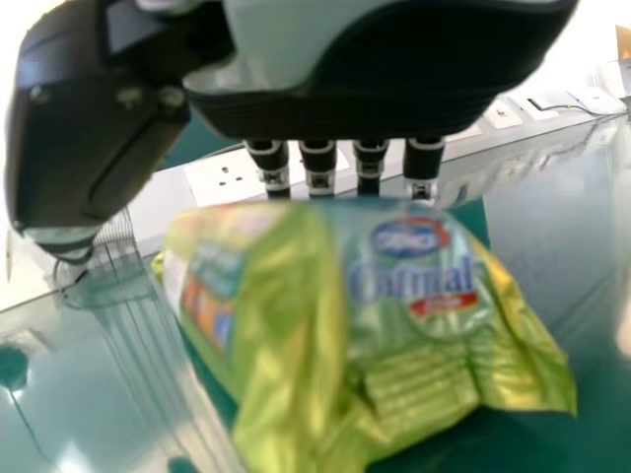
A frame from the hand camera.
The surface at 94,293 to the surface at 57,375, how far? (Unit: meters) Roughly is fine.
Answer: around 0.12m
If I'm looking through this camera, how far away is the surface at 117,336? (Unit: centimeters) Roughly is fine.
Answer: around 30cm
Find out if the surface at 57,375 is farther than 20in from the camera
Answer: no
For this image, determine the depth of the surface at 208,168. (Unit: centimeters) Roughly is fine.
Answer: around 50cm
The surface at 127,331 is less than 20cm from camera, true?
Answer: no
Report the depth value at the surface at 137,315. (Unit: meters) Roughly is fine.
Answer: around 0.32m
